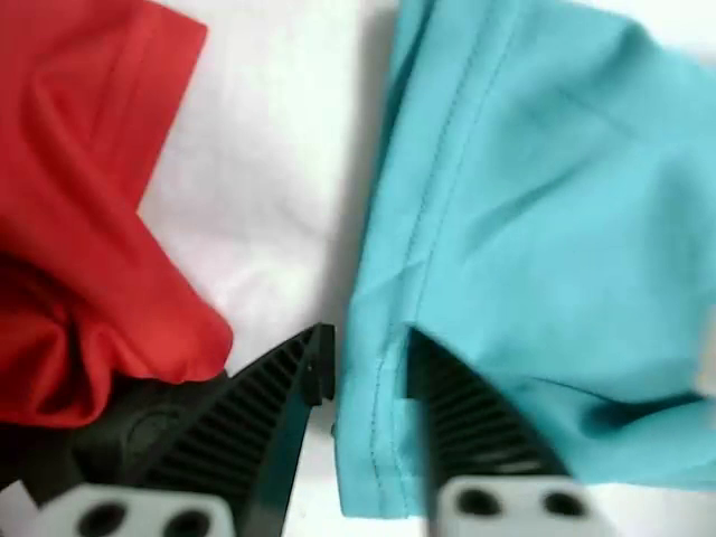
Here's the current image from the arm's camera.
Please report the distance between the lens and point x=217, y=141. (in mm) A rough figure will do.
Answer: 141 millimetres.
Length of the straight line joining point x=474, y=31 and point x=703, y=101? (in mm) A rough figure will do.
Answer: 62 millimetres.
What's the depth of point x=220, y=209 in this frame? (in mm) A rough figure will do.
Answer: 147 millimetres.
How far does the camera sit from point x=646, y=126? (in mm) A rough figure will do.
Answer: 131 millimetres.
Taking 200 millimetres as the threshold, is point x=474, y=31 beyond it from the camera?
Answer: No.
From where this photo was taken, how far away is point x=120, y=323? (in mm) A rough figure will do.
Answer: 124 millimetres.
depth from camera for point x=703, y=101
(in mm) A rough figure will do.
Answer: 127 millimetres.
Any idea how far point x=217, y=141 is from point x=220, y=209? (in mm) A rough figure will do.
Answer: 19 millimetres.
